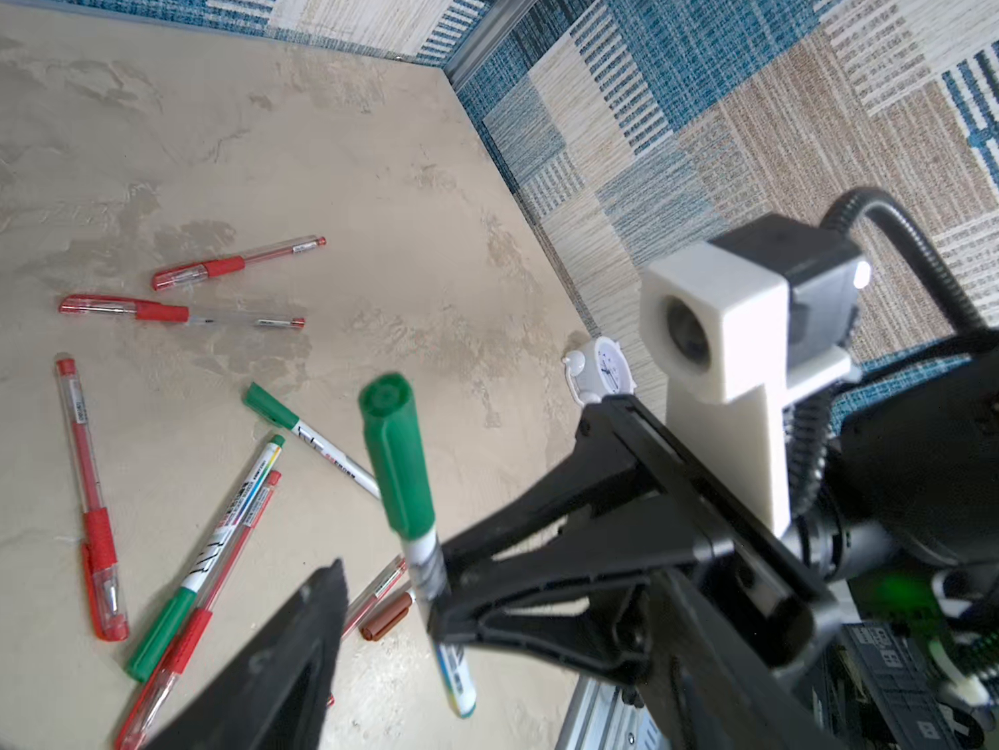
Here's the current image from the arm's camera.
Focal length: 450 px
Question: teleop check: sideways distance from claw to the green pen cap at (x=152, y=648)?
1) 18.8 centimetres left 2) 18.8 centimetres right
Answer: 1

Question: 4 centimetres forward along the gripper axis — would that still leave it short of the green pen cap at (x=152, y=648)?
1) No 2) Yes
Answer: 2

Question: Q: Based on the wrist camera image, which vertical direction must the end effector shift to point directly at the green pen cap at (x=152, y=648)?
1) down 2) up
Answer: 1

